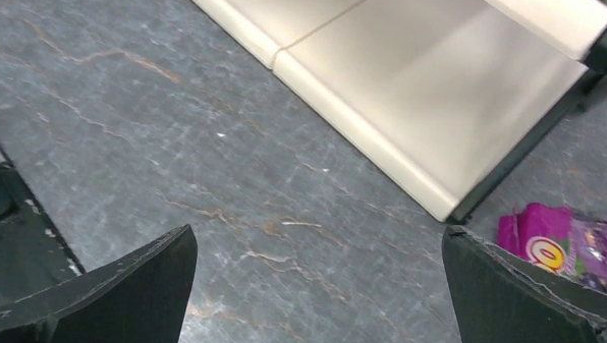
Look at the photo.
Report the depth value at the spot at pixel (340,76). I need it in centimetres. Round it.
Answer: around 44 centimetres
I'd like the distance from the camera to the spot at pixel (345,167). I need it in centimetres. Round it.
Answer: around 41 centimetres
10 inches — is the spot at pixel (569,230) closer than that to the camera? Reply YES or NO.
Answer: NO
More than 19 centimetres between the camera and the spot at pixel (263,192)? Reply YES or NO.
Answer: YES
